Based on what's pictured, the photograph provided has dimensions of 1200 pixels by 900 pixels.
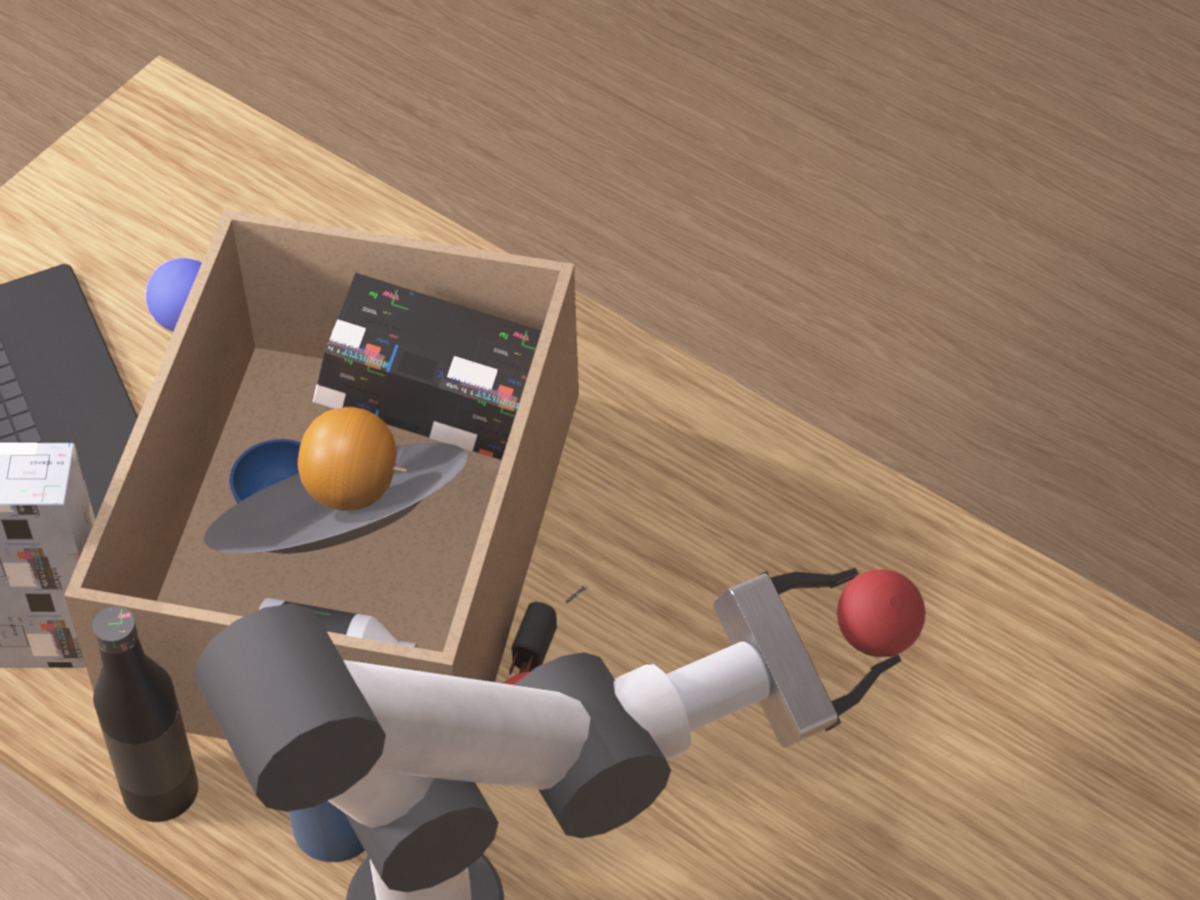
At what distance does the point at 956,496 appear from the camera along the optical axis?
343.3 centimetres

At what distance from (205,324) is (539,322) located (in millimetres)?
277

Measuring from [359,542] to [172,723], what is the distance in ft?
0.967

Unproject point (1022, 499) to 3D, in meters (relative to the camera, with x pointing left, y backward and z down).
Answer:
(-0.530, -3.428, 0.062)

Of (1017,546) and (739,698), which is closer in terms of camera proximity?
(739,698)

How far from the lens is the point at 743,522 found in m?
2.285

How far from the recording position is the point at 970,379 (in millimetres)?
3548

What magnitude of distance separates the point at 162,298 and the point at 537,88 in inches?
62.46

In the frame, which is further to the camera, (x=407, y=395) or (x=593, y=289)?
(x=593, y=289)

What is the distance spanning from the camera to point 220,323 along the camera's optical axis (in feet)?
7.521

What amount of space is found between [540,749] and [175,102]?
96.4 cm

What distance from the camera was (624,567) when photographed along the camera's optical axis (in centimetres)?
225.9

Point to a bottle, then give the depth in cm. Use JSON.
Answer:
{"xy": [141, 723], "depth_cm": 201.0}

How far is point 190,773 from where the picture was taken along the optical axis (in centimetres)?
210.5

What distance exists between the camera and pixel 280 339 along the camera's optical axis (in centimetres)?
239.0

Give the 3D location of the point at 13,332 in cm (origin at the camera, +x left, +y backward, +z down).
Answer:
(51.8, -241.2, -10.4)

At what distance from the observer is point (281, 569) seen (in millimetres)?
2261

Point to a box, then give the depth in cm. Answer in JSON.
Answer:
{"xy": [427, 365], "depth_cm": 220.4}

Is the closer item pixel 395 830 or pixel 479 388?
pixel 395 830
